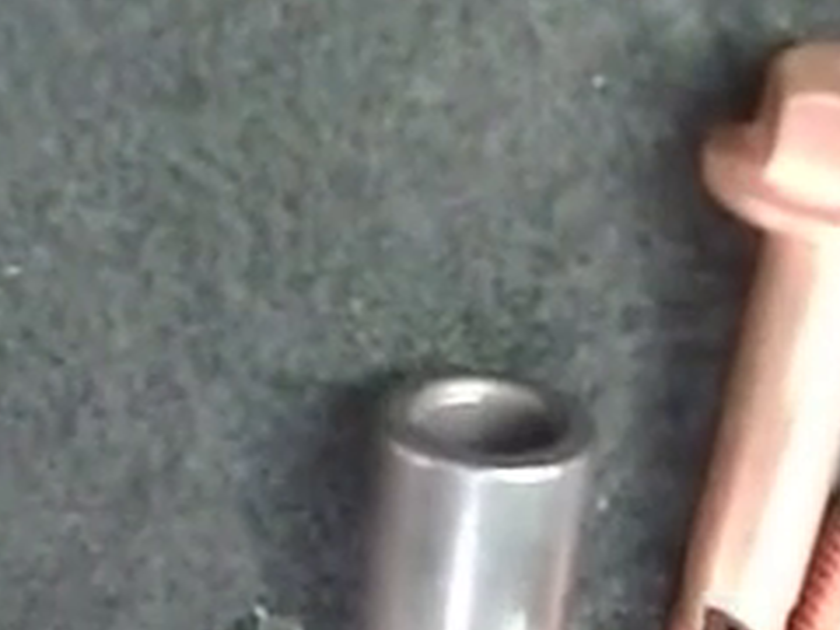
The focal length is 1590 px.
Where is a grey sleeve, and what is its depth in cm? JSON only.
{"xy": [467, 593], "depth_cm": 13.3}
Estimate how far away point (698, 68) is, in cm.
12.9
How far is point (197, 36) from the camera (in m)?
0.13
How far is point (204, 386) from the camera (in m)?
0.14
